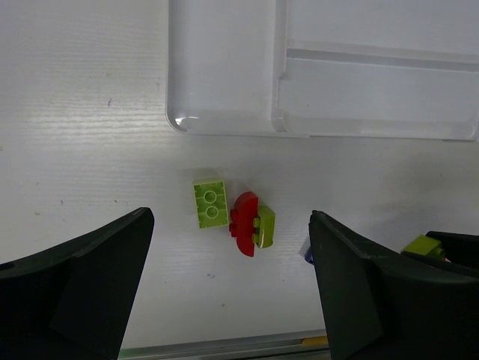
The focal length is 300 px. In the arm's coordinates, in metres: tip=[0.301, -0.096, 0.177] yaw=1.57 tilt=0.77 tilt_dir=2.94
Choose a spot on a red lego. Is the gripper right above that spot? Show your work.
Red lego: pixel (245, 210)
Where the gripper would land: (205, 179)
Error right in the image ≈ 0.038 m
Error up in the image ≈ -0.030 m
Image right, in the arm's axes = (cos(yaw), sin(yaw)) = (cos(1.57), sin(1.57)) = (0.001, 1.000)
Image up, in the arm's axes = (-sin(yaw), cos(yaw)) = (-1.000, 0.001)
Move = error right * image right + error up * image up = 0.038 * (0.001, 1.000) + (-0.030) * (-1.000, 0.001) = (0.030, 0.038) m
Goal = tip + move = (0.301, -0.096) + (0.030, 0.038) = (0.331, -0.058) m
Distance to move = sqrt(0.030^2 + 0.038^2) = 0.048 m
Lined up (within 0.02 m)? 0.048 >= 0.02, so no
